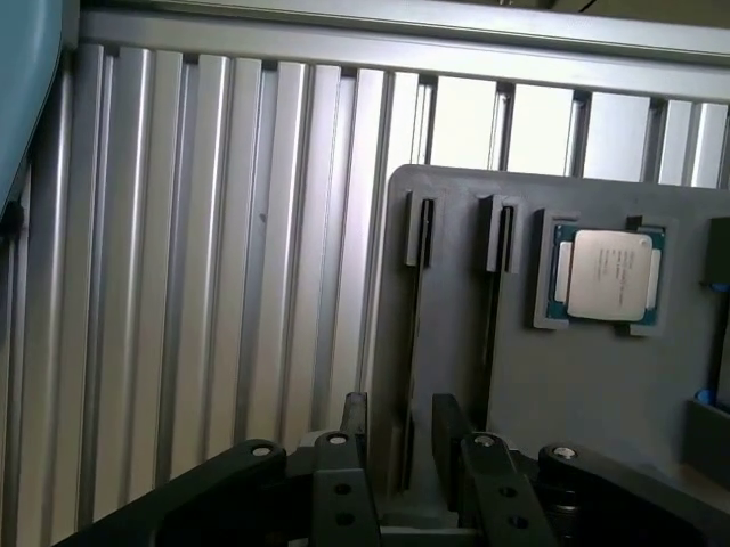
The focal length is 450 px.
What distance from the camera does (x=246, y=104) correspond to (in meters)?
0.23

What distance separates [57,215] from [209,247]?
80 mm

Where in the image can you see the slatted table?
[207,286]

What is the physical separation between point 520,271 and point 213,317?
0.16 metres

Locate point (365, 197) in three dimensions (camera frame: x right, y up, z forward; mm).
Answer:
(1, 41, 230)

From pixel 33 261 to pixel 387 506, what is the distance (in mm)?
223

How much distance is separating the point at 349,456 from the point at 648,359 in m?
0.20

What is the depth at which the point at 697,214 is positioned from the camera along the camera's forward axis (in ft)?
0.73

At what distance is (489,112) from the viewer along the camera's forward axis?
0.23 metres

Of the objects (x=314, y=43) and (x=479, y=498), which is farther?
(x=314, y=43)

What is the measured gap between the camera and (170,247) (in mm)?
231

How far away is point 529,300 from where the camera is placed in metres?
0.22

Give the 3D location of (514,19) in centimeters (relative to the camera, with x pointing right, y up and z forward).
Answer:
(7.6, 13.0, 22.3)

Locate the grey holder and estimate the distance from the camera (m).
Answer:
[593,399], 0.227 m

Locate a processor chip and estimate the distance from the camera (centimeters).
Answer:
(606, 271), 21.0 centimeters

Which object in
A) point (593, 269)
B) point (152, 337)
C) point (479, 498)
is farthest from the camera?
point (152, 337)

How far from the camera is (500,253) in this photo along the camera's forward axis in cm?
20.0

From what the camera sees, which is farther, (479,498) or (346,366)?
(346,366)

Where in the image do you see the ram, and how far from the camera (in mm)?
(414,354), 219 mm

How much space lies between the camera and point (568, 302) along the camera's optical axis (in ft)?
0.69

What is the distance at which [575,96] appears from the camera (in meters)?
0.23
